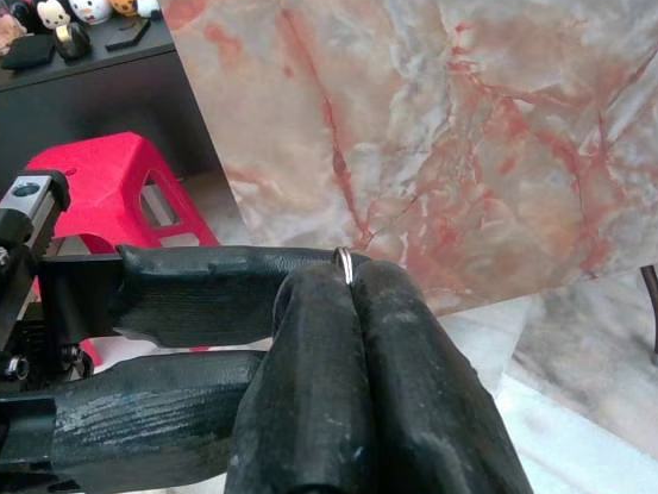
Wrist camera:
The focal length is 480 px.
### Is pixel [646, 332] in front of pixel [263, 182], as seen from the camera?
No.

### Is pixel [539, 248] in front of pixel [572, 27], as seen from the camera?
No.

### Is pixel [8, 216] in front of pixel [640, 180], as seen from the camera?
Yes.

### How far would I have to move to get from pixel [572, 27] to pixel [263, 182] in a straight line? Answer in inches. Answer in a sentence.
From pixel [572, 27] to pixel [263, 182] it is 15.5 inches.

